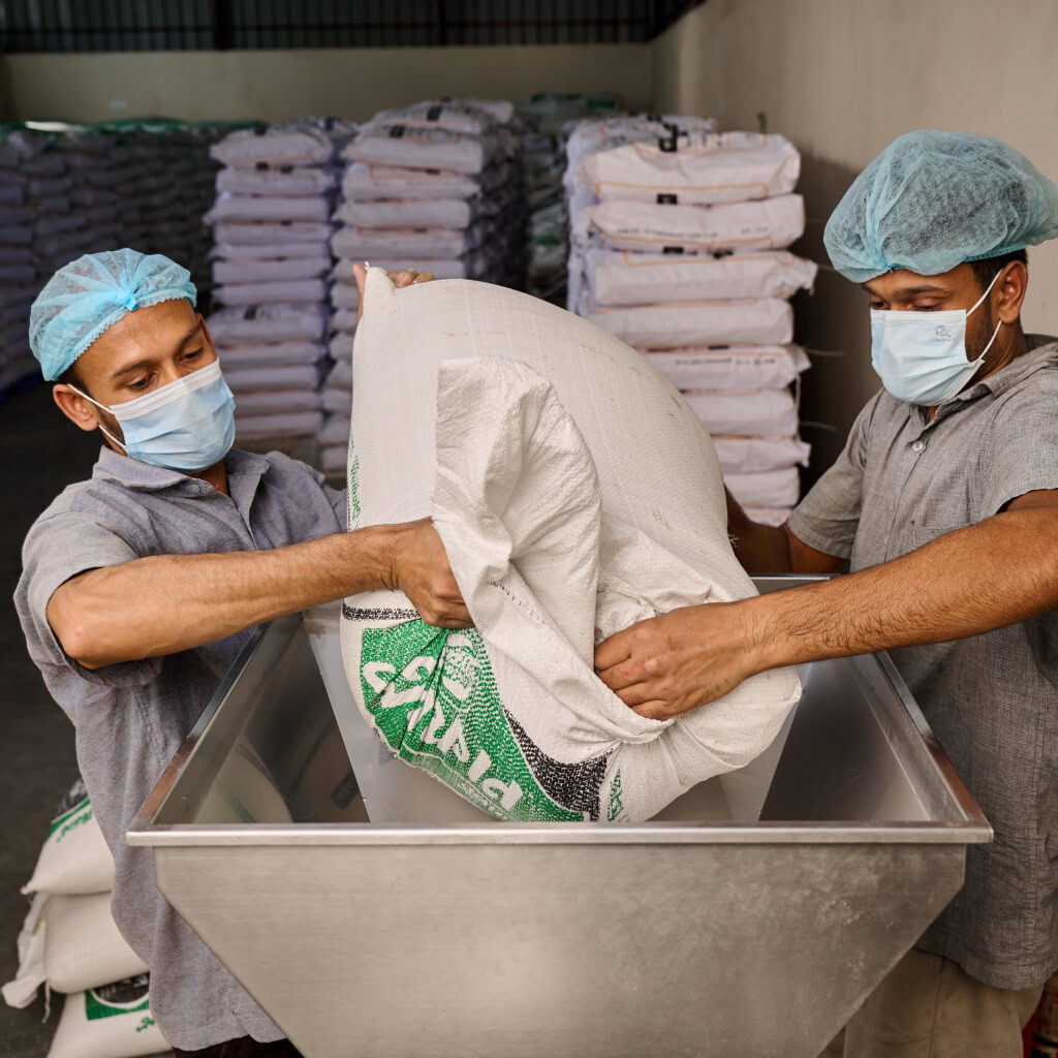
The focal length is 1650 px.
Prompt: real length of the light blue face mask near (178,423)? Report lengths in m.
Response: 0.18 m.

